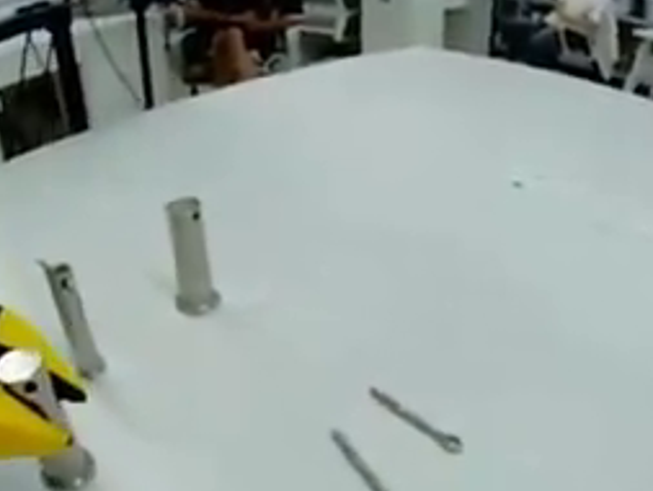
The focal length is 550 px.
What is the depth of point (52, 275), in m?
0.236
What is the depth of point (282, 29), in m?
2.301
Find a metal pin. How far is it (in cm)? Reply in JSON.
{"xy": [197, 298], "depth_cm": 30.8}
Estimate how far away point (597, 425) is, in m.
0.226
